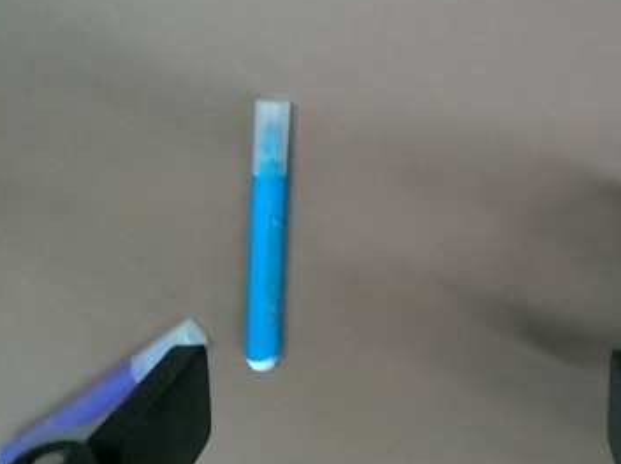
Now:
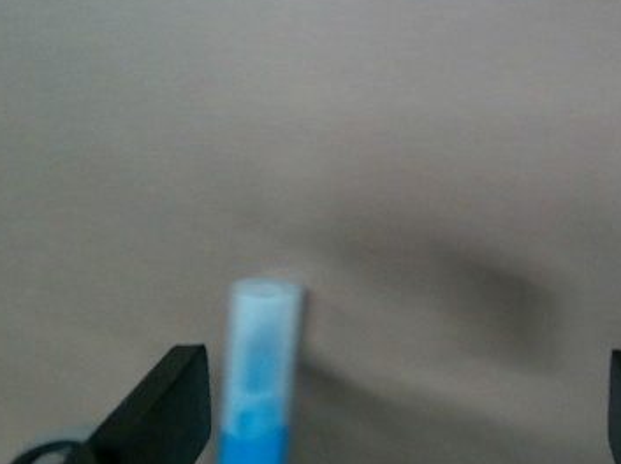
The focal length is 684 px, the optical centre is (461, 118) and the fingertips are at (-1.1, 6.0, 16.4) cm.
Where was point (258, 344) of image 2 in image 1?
[268, 129]
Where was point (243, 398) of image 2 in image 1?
[261, 157]
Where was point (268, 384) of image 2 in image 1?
[275, 150]
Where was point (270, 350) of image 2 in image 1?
[275, 133]
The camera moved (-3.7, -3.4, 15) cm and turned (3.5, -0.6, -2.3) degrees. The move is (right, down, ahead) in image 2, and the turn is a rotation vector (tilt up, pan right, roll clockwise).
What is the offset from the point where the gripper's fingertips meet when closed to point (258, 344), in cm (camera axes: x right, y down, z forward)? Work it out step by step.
In image 1: (268, 129)
Lens distortion: small
Corrected for the turn = (268, 129) rotated by (-3.5, 0.6, 2.3) degrees = (274, 163)
Shift in y = 163 - 344 = -181 px
Pixels from centre = 163 - 118 = 45 px
Depth = (focal length * move down - pixels from centre * move ahead) / shift = (684 * (-3.4) - 45 * 15) / (-181) = (-2325.6 - 675) / (-181) = -3000.6 / (-181) = 16.6 cm
Right of the camera = (x - centre x) * depth / focal length = (258 - 461) * 16.6 / 684 = -4.9 cm
Down from the camera = (y - centre y) * depth / focal length = (344 - 118) * 16.6 / 684 = 5.5 cm
From the fingertips = (right, down, depth) - fingertips = (-4.9, 5.5, 16.6) - (-1.1, 6.0, 16.4) = (-3.8, -0.5, 0.2) cm
Between the fingers? maybe
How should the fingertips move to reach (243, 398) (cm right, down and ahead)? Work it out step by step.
In image 1: (261, 157)
Lens distortion: small
Corrected for the turn = (261, 157) rotated by (-3.5, 0.6, 2.3) degrees = (266, 191)
Shift in y = 191 - 398 = -207 px
Pixels from centre = 191 - 118 = 73 px
Depth = (focal length * move down - pixels from centre * move ahead) / shift = (684 * (-3.4) - 73 * 15) / (-207) = (-2325.6 - 1095) / (-207) = -3420.6 / (-207) = 16.5 cm
Right of the camera = (x - centre x) * depth / focal length = (243 - 461) * 16.5 / 684 = -5.3 cm
Down from the camera = (y - centre y) * depth / focal length = (398 - 118) * 16.5 / 684 = 6.8 cm
From the fingertips = (right, down, depth) - fingertips = (-5.3, 6.8, 16.5) - (-1.1, 6.0, 16.4) = (-4.2, 0.8, 0.1) cm
Between the fingers? maybe
